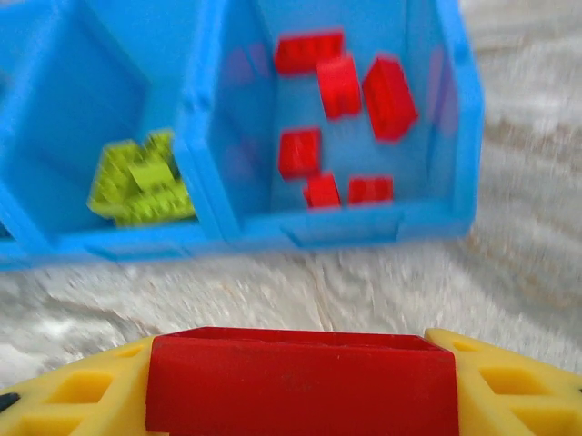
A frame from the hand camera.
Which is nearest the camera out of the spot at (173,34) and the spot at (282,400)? the spot at (282,400)
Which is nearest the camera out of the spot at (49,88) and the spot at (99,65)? the spot at (49,88)
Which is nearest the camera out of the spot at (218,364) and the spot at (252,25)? the spot at (218,364)
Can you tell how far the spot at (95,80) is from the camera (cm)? about 32.3 cm
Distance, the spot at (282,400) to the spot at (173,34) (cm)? about 36.5 cm
